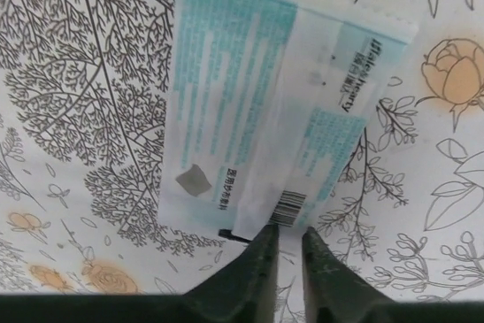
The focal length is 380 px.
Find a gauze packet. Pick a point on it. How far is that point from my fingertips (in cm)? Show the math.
Where the fingertips would meet: at (289, 234), depth ≈ 14.9 cm
Gauze packet: at (288, 53), depth ≈ 10.4 cm
Forward = object depth − fingertip depth = 10.4 − 14.9 = -4.5 cm
Right of the fingertips ≈ 0.1 cm
Down from the fingertips ≈ -5.5 cm
Straight-line distance = √(forward² + right² + down²) = √((-4.5)² + 0.1² + (-5.5)²) = 7.1 cm
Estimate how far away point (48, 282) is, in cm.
21.0
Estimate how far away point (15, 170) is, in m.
0.155
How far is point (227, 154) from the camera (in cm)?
13.0
